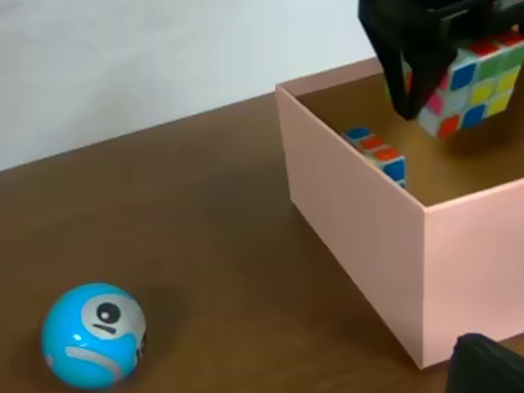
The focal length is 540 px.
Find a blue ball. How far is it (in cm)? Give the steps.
Location: (93, 322)
Opposite edges: (93, 284), (93, 388)
Apparent span = 388 − 284 = 104 px
True span ≈ 5.6 cm
Distance = focal length × true span / apparent span = 540 × 5.6 / 104 = 29.1 cm
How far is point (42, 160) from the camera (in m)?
0.62
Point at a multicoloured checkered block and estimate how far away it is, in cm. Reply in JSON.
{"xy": [470, 98], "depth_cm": 33.8}
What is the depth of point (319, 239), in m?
0.39
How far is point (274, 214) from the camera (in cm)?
43.3
